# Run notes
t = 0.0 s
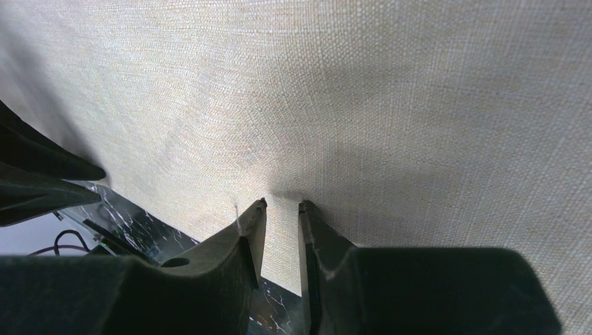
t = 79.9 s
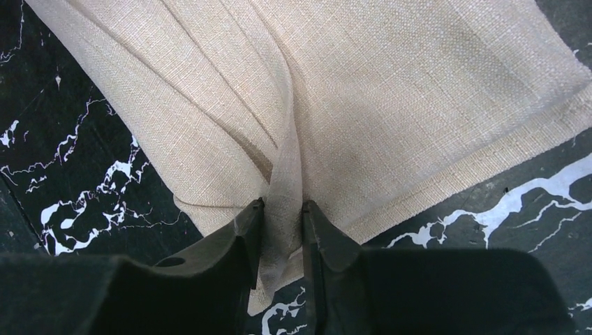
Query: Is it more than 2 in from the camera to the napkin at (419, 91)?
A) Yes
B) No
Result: A) Yes
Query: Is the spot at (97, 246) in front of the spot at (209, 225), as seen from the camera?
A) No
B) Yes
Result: A) No
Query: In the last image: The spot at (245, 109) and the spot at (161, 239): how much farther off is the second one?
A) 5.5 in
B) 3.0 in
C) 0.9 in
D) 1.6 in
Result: D) 1.6 in
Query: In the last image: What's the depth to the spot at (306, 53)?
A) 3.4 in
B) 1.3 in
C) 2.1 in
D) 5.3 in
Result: D) 5.3 in
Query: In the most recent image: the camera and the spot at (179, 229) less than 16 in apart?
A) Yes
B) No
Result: A) Yes
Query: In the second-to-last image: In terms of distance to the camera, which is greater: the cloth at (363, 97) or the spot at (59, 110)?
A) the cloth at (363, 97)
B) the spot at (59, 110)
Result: B) the spot at (59, 110)
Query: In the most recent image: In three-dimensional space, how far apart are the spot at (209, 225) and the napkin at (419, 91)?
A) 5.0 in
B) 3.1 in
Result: A) 5.0 in
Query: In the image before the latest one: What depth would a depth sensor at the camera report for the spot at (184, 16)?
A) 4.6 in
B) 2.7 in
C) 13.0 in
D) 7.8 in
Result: A) 4.6 in
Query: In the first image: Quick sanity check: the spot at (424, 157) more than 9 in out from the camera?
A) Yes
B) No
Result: B) No
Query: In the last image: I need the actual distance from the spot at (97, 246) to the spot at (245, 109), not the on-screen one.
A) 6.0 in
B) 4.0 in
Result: A) 6.0 in
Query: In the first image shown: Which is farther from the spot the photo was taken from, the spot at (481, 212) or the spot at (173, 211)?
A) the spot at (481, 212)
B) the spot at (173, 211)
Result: B) the spot at (173, 211)
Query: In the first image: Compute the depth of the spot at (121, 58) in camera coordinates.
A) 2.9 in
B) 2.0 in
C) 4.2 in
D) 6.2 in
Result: D) 6.2 in
